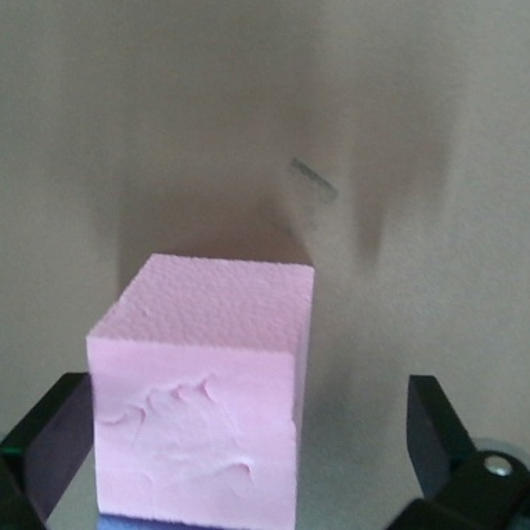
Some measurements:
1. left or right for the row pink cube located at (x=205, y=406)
Pretty sure it's left.
